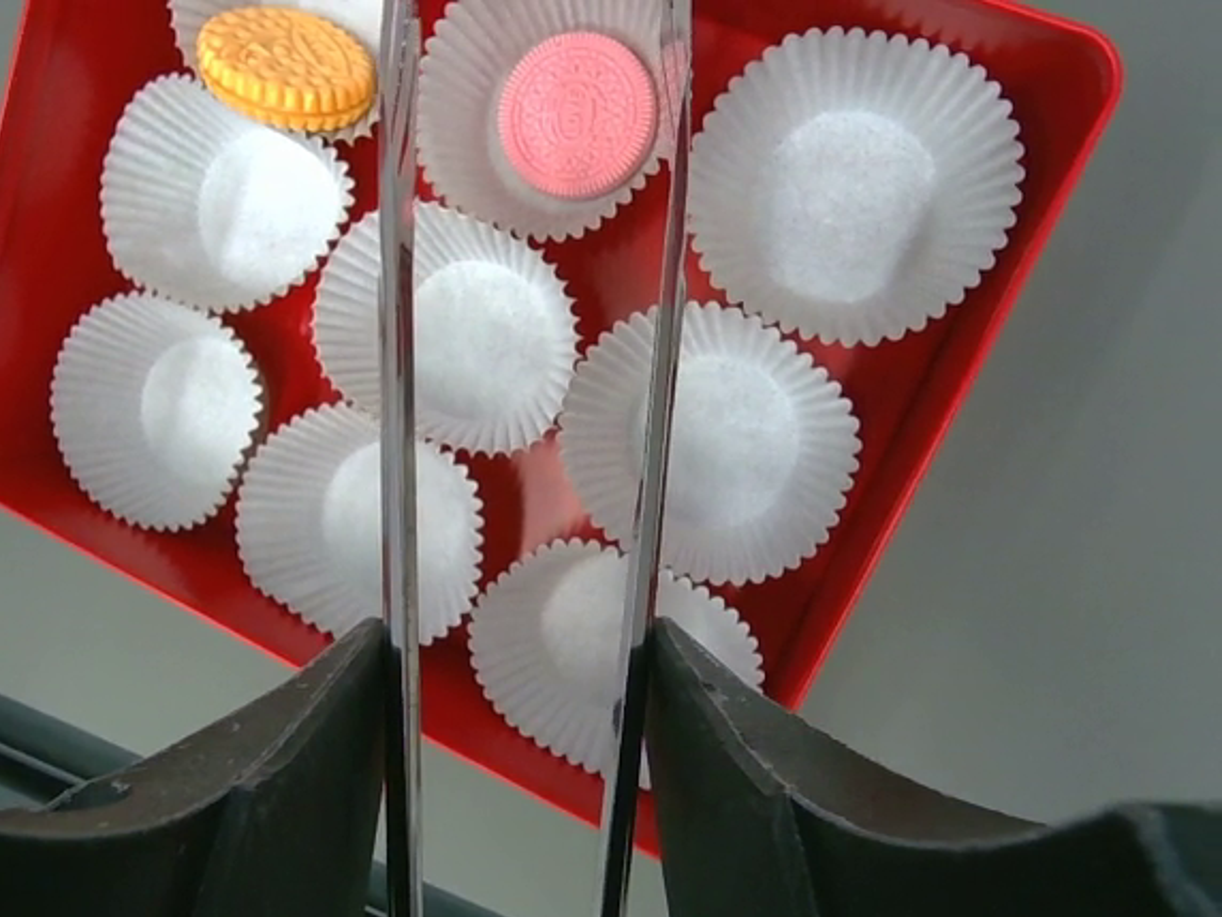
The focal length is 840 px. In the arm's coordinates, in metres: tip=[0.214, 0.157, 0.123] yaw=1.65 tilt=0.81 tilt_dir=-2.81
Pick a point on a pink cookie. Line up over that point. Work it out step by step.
Pink cookie: pixel (577, 101)
Spot straight below the gripper: (597, 566)
Error right in the picture ~ -0.010 m
Error up in the picture ~ 0.127 m
Picture right, in the arm's axes = (cos(yaw), sin(yaw)) = (cos(1.65), sin(1.65)) = (-0.079, 0.997)
Picture up, in the arm's axes = (-sin(yaw), cos(yaw)) = (-0.997, -0.079)
Move = error right * picture right + error up * picture up = -0.010 * (-0.079, 0.997) + 0.127 * (-0.997, -0.079) = (-0.126, -0.020) m
New position = tip + move = (0.214, 0.157) + (-0.126, -0.020) = (0.088, 0.137) m
Distance to move = sqrt((-0.126)**2 + (-0.020)**2) = 0.128 m
Lined up already (within 0.02 m)? 0.128 >= 0.02, so no
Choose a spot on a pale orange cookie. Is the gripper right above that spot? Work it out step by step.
Pale orange cookie: pixel (285, 65)
Spot straight below the gripper: (597, 566)
Error right in the picture ~ -0.087 m
Error up in the picture ~ 0.135 m
Picture right, in the arm's axes = (cos(yaw), sin(yaw)) = (cos(1.65), sin(1.65)) = (-0.079, 0.997)
Picture up, in the arm's axes = (-sin(yaw), cos(yaw)) = (-0.997, -0.079)
Move = error right * picture right + error up * picture up = -0.087 * (-0.079, 0.997) + 0.135 * (-0.997, -0.079) = (-0.128, -0.097) m
New position = tip + move = (0.214, 0.157) + (-0.128, -0.097) = (0.086, 0.060) m
Distance to move = sqrt((-0.128)**2 + (-0.097)**2) = 0.161 m
Lined up (within 0.02 m)? 0.161 >= 0.02, so no
